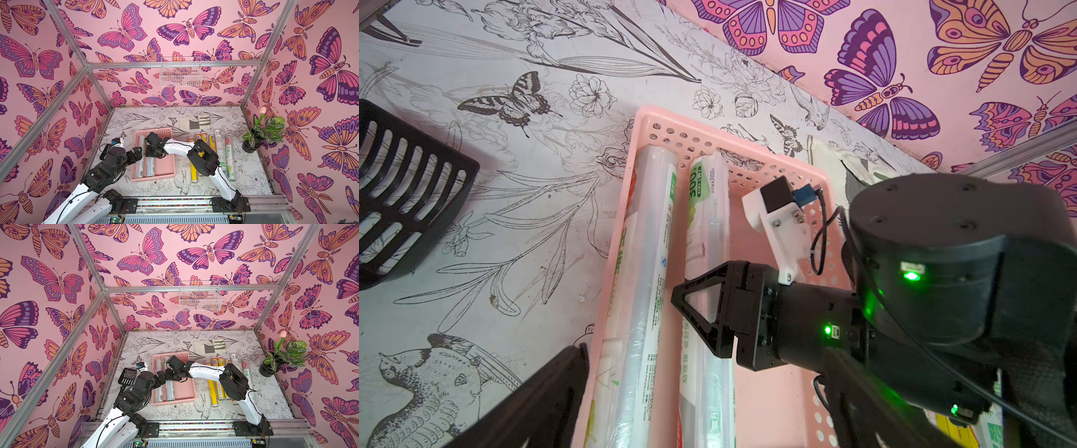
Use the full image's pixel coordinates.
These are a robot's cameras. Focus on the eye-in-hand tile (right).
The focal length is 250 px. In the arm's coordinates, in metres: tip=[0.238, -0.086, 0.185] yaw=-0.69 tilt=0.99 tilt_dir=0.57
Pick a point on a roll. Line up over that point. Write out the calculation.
Roll: pixel (705, 217)
Spot straight below the gripper: (628, 354)
Offset right in the picture ≈ 0.051 m
Offset up in the picture ≈ 0.117 m
Picture right, in the arm's axes = (cos(yaw), sin(yaw)) = (cos(-0.69), sin(-0.69)) = (0.771, -0.637)
Picture up, in the arm's axes = (-sin(yaw), cos(yaw)) = (0.637, 0.771)
Move = offset right × picture right + offset up × picture up = 0.051 × (0.771, -0.637) + 0.117 × (0.637, 0.771) = (0.114, 0.058) m
Goal = tip + move = (0.238, -0.086) + (0.114, 0.058) = (0.352, -0.028) m
Distance to move = √(0.114² + 0.058²) = 0.128 m
Lined up already (within 0.02 m)? 0.128 ≥ 0.02, so no
